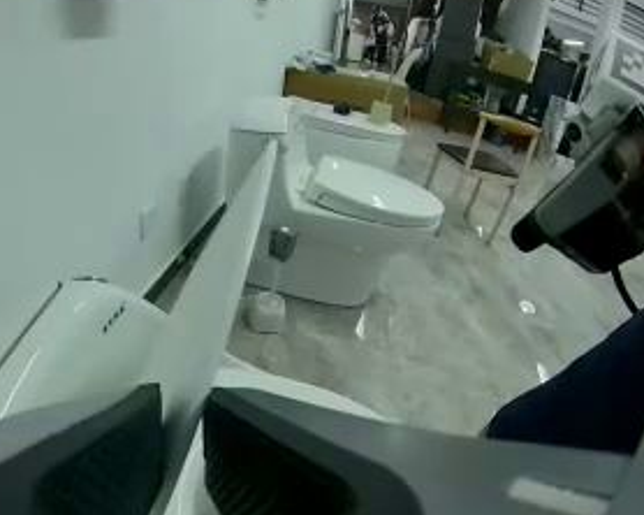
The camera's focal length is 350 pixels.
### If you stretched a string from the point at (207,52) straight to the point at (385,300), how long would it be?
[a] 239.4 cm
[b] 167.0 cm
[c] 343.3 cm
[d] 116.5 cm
d

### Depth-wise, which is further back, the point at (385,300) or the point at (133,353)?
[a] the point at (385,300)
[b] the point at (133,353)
a

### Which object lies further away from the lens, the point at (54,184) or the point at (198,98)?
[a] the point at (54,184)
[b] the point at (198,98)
b

